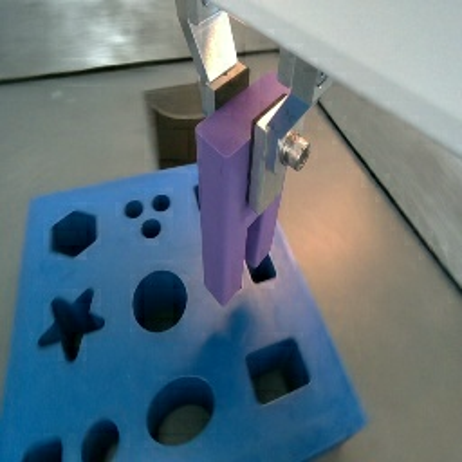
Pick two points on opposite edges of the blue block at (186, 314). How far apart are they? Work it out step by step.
Actual size ≈ 23.3 cm
Edge pixels: (17, 314), (318, 314)
Size in the image = 318 - 17 = 301 px
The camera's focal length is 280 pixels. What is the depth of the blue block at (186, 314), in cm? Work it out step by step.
Depth = focal length · actual size / size in the image = 280 · 23.3 / 301 = 21.7 cm
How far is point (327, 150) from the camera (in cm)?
42.4
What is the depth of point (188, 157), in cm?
37.1
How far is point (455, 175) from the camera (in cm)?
33.3
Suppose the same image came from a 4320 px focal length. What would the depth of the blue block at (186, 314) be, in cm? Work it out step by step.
Depth = focal length · actual size / size in the image = 4320 · 23.3 / 301 = 334.4 cm
